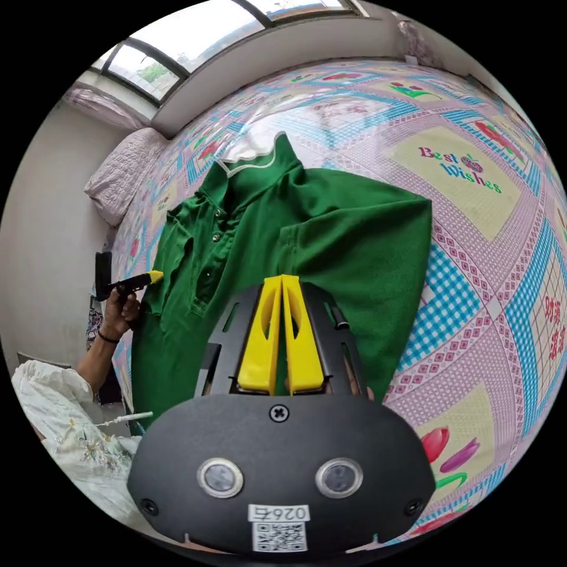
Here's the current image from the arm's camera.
Camera distance of the spot at 425,293? Tell me briefly.
Depth: 12.7 cm.

How much distance separates the camera from the spot at 365,219? Tell me briefly.
About 16.0 cm from the camera.

How far away from the viewer does the spot at 318,159 sit? Tell me briefly.
21.8 cm or so.

